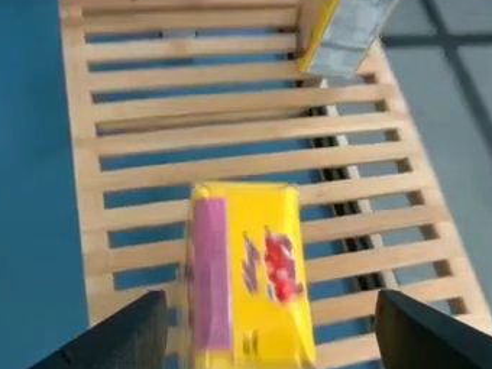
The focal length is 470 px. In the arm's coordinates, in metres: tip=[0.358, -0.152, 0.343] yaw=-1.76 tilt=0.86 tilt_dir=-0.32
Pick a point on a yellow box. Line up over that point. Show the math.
Yellow box: at (252, 345)
Going straight down, the gripper lands at: (242, 367)
Error right in the picture ≈ 0.004 m
Error up in the picture ≈ 0.008 m
Picture right, in the arm's axes = (cos(yaw), sin(yaw)) = (cos(-1.76), sin(-1.76)) = (-0.188, -0.982)
Picture up, in the arm's axes = (-sin(yaw), cos(yaw)) = (0.982, -0.188)
Move = error right · picture right + error up · picture up = 0.004 · (-0.188, -0.982) + 0.008 · (0.982, -0.188) = (0.007, -0.005) m
Target = tip + move = (0.358, -0.152) + (0.007, -0.005) = (0.365, -0.157) m
Length of the move = √(0.007² + (-0.005)²) = 0.009 m
Lined up before the move (within 0.02 m)? 0.009 < 0.02, so yes
